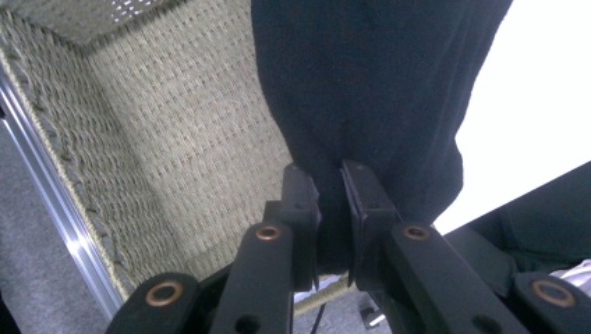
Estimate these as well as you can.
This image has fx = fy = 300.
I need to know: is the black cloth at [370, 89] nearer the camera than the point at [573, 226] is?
Yes
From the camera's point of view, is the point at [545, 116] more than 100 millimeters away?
Yes
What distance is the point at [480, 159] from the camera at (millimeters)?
The camera is 370 millimeters from the point at [480, 159].
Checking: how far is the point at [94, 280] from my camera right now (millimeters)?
Maybe 1016 millimeters.
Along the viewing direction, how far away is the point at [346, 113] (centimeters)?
About 12.1 centimeters.
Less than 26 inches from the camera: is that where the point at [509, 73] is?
Yes
